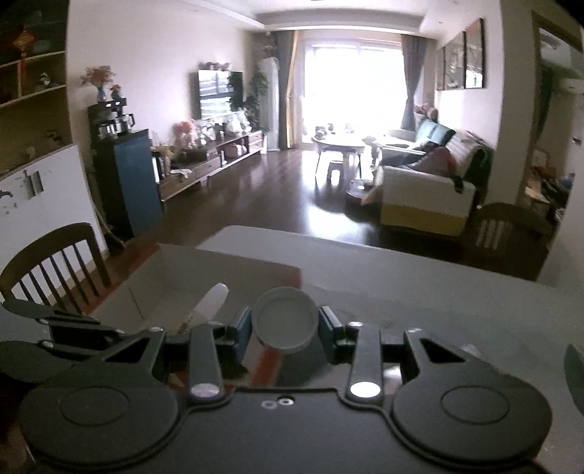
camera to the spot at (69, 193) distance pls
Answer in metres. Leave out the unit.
1.38
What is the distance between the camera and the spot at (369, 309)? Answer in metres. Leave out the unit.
0.46
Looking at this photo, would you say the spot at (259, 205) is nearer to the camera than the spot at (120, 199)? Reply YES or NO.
NO.
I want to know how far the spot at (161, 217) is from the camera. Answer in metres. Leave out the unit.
2.38
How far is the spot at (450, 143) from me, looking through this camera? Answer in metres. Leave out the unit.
1.91
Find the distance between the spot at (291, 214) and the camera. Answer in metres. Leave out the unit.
2.51
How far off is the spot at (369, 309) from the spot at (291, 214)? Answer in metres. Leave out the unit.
2.10
